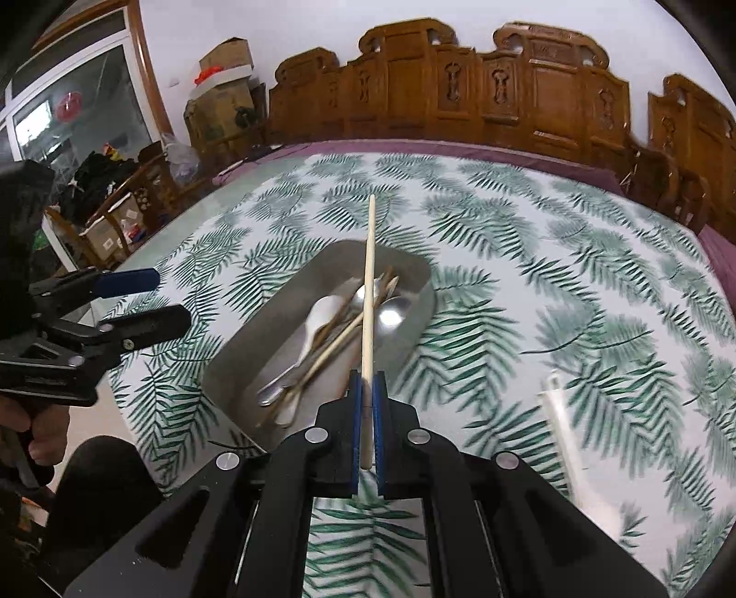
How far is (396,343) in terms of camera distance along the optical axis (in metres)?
0.213

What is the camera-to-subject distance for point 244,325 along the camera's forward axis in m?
0.233

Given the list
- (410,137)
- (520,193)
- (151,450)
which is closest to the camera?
(151,450)

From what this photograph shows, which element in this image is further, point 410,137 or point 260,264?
point 410,137

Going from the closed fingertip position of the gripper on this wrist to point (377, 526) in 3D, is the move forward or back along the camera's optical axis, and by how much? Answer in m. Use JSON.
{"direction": "forward", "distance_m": 0.025}

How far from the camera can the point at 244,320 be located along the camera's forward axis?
321 mm

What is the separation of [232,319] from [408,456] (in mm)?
309

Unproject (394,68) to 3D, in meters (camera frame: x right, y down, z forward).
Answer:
(0.140, -1.205, 1.022)

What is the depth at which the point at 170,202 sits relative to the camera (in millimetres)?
1132

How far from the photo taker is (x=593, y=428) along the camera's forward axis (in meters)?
0.161

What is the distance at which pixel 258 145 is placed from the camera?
164.7cm

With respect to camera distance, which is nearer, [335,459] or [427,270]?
[335,459]

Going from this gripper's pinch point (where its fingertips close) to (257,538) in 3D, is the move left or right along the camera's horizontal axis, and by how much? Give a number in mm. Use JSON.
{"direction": "left", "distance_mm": 24}

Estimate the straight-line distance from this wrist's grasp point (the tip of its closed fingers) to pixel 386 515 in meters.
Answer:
0.110

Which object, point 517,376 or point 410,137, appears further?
point 410,137

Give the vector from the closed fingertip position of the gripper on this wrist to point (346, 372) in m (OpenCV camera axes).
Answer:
(-0.019, 0.018, 0.117)

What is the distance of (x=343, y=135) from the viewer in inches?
54.77

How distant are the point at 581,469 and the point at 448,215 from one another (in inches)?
14.87

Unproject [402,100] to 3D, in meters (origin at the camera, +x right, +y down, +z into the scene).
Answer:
(0.177, -1.034, 1.109)

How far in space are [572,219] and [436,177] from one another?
0.926ft

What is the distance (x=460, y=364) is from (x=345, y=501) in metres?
0.146

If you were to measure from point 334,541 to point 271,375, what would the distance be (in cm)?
16.1

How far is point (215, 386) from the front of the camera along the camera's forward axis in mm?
211

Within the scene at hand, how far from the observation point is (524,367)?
0.713 ft

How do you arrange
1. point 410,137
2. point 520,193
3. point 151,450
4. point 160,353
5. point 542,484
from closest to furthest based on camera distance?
point 542,484
point 151,450
point 160,353
point 520,193
point 410,137

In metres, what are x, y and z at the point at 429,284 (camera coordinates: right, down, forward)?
(0.053, -0.022, 0.234)

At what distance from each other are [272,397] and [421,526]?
0.166 metres
